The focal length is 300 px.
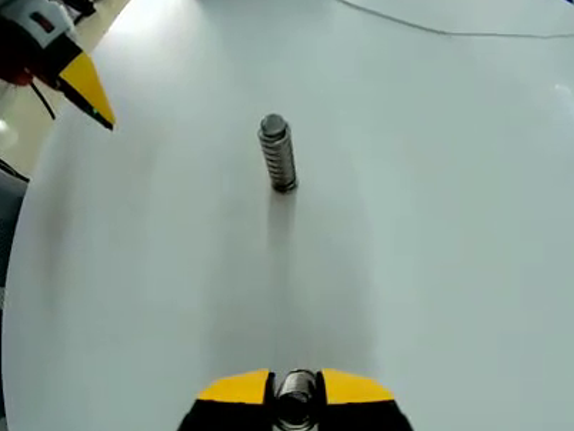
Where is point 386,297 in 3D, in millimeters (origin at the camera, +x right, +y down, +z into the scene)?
(54, 44, 153)

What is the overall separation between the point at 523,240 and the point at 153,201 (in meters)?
0.252

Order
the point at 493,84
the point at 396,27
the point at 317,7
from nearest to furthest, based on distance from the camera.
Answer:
the point at 493,84, the point at 396,27, the point at 317,7

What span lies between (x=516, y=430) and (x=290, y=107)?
10.71 inches

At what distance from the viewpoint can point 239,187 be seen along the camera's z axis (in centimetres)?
18.8

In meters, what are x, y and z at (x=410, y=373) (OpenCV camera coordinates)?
(0.066, 0.084, 0.134)

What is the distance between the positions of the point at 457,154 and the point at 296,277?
140mm

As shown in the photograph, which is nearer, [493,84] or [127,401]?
[127,401]

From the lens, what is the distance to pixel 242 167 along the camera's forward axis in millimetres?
194

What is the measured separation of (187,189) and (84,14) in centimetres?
356.1

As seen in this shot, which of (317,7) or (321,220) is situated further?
(317,7)

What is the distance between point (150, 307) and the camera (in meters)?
0.162

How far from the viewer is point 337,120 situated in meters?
0.203

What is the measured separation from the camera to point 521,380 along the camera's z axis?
0.394ft

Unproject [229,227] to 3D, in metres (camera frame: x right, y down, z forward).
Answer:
(-0.035, 0.007, 0.178)

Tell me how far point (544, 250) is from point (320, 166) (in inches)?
6.65

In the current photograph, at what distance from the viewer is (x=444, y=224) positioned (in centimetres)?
16.5

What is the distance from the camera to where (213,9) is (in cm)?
29.7

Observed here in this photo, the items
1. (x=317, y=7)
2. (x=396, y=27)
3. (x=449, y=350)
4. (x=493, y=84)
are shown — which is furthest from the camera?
(x=317, y=7)

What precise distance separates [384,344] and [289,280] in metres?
0.063

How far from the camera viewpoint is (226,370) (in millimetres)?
145

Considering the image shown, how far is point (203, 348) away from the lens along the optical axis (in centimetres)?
15.0
